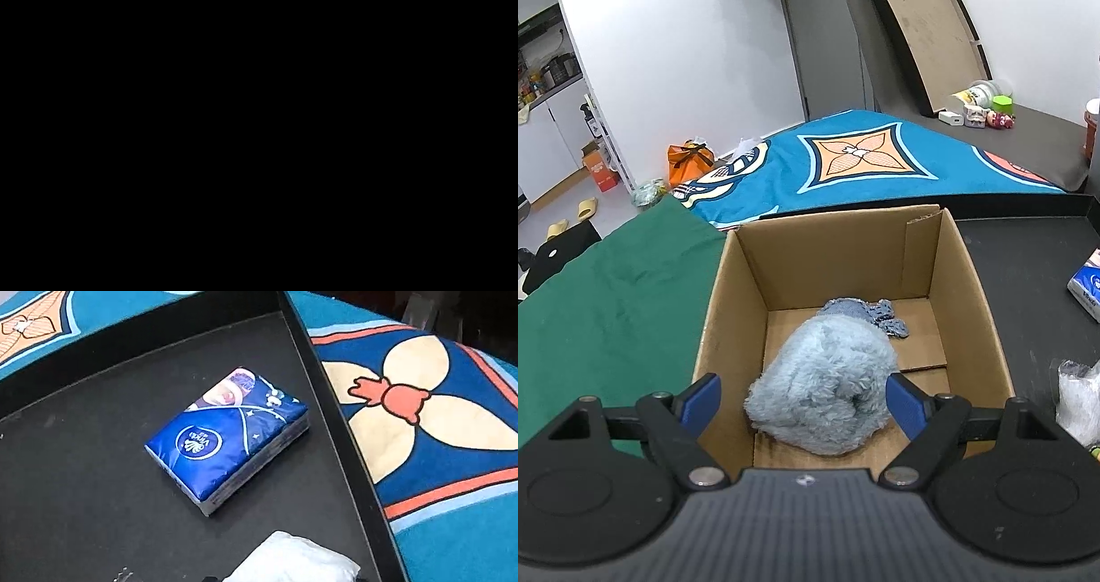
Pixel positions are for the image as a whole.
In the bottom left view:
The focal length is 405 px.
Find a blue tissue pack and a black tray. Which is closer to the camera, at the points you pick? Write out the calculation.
Blue tissue pack: at (228, 439), depth ≈ 18.5 cm
Black tray: at (58, 458), depth ≈ 23.3 cm
Compare the depths: 18.5 < 23.3
Answer: blue tissue pack
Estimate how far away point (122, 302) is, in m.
0.340
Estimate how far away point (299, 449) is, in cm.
20.4
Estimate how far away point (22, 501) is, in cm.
22.0
